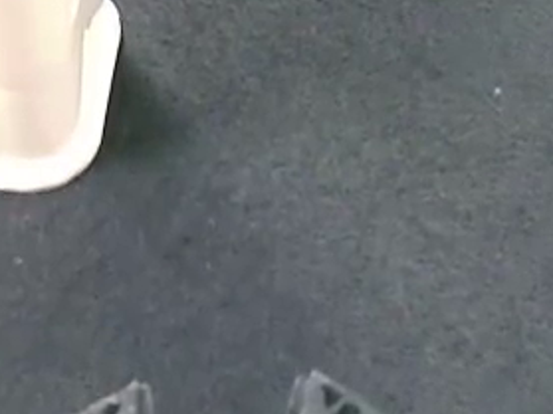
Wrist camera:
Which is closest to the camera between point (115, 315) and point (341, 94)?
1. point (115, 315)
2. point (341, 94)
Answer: 1. point (115, 315)
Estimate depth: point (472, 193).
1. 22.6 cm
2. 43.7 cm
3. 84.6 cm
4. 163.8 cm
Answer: 1. 22.6 cm
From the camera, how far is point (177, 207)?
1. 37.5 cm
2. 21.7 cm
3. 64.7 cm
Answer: 2. 21.7 cm
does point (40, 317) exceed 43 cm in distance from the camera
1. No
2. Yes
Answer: 1. No
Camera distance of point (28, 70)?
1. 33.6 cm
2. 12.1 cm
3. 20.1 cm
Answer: 3. 20.1 cm
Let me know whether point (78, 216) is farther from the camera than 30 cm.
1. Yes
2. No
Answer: 2. No
